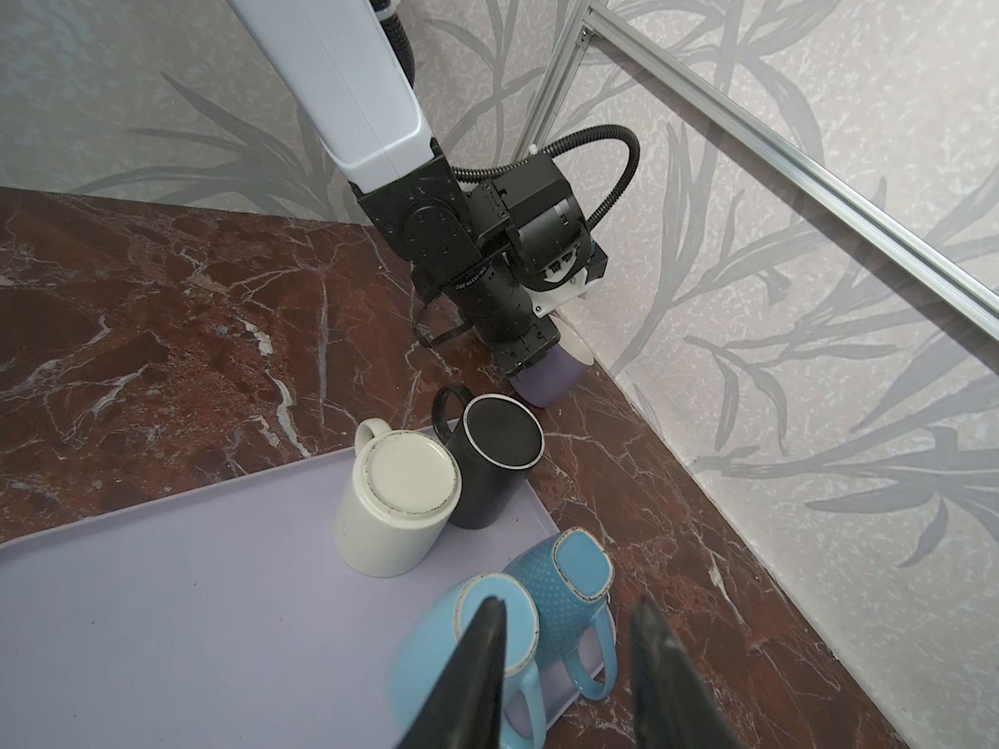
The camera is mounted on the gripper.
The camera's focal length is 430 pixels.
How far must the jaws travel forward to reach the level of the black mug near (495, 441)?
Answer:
Around 24.7 centimetres forward.
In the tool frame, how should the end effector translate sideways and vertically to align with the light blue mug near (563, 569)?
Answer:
It's 0.3 centimetres to the right and 17.6 centimetres down in the gripper's frame.
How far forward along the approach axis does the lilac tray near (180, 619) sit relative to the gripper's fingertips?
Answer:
11.8 centimetres in the pointing direction.
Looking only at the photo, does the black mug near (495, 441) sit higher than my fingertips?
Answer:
Yes.
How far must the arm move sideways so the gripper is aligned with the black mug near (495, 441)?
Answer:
My estimate is 5.5 centimetres to the left.
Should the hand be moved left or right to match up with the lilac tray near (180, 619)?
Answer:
The answer is left.
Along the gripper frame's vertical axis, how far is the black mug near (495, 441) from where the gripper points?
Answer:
The gripper's vertical error to the black mug near (495, 441), expressed in its own frame, is 13.4 centimetres down.
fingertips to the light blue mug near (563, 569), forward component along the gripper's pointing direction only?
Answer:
I'd say 15.8 centimetres.
